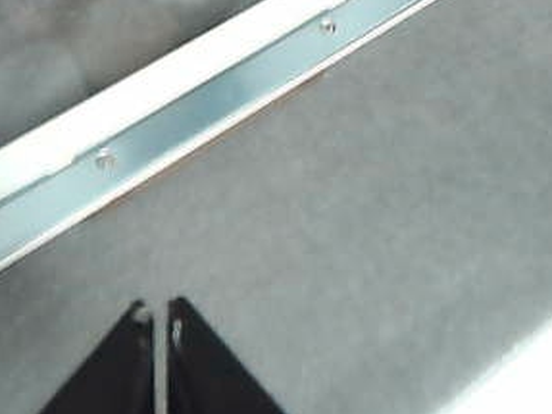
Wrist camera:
**Question:** How far off is pixel [520, 89] from whoever took this picture? No need to be exact. Reply in plain English.
**Answer:** About 45 centimetres from the camera.

**Question:** In this picture, how far from the camera is pixel [487, 31]? No need to be exact. Reply in plain English.
**Answer:** 46 centimetres, roughly.

**Question:** Quick one: depth of pixel [270, 122]? No need to be exact. Reply in plain English.
**Answer:** It's about 41 centimetres away.

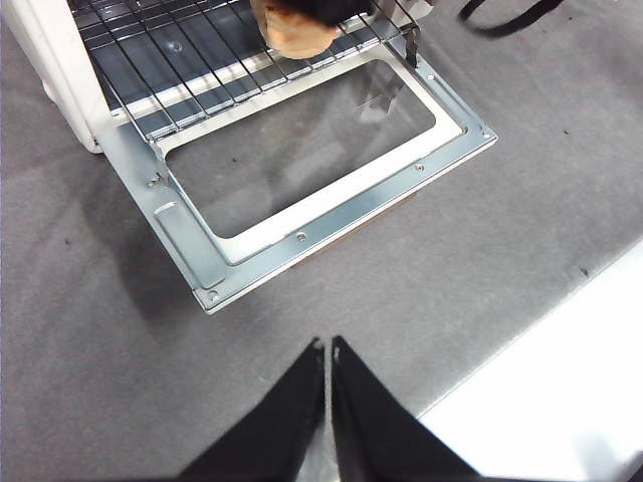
**Question:** How far off is the door near [302, 236] from whoever took this picture? No need to be exact. Reply in plain English.
**Answer:** About 34 centimetres from the camera.

**Question:** In this picture, how far from the camera is the grey table near [91, 382]? No need to be exact. Reply in plain English.
**Answer:** 31 centimetres, roughly.

**Question:** Quick one: depth of pixel [561, 78]? No need to be exact. Reply in plain English.
**Answer:** It's about 52 centimetres away.

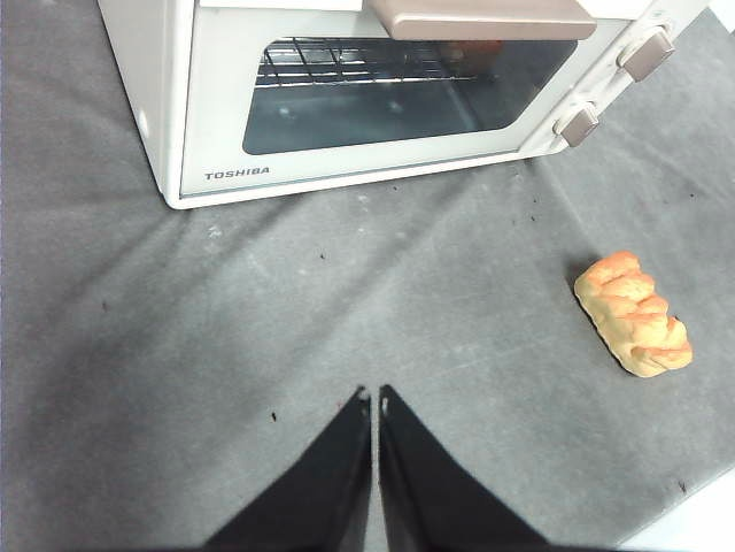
**Question:** How far off is the thin bright metal rack near [362, 63] from whoever took this picture? No need to be exact. Reply in plain English.
**Answer:** About 46 centimetres from the camera.

**Question:** In this picture, how far from the camera is pixel [301, 58]? No need to be exact. Reply in plain English.
**Answer:** 42 centimetres, roughly.

**Question:** Quick one: depth of pixel [168, 439]? No need to be exact. Reply in plain English.
**Answer:** It's about 29 centimetres away.

